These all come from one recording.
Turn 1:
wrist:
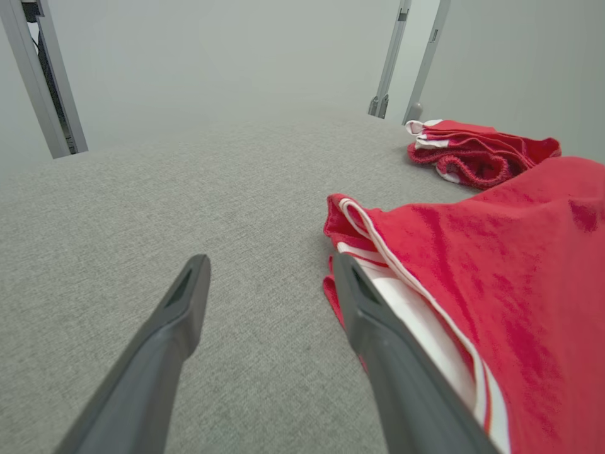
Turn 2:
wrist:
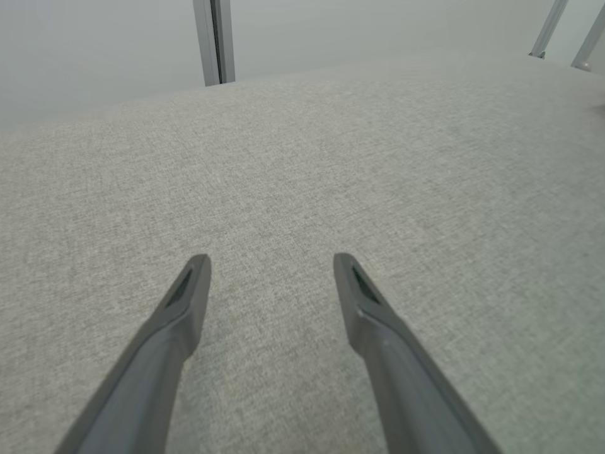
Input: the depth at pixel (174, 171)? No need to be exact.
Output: Approx. 18 centimetres
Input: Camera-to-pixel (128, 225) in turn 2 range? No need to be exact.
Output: Approx. 14 centimetres
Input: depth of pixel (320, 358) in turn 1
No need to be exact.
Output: Approx. 15 centimetres
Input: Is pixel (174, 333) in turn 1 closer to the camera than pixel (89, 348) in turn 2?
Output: Yes
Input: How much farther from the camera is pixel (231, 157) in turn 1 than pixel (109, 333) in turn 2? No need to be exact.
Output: 21 centimetres
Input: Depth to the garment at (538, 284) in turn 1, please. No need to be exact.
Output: Approx. 17 centimetres
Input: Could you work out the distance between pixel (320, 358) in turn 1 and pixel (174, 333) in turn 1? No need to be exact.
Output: Approx. 10 centimetres
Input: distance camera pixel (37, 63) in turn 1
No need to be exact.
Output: Approx. 46 centimetres
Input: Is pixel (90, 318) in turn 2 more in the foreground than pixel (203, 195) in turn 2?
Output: Yes
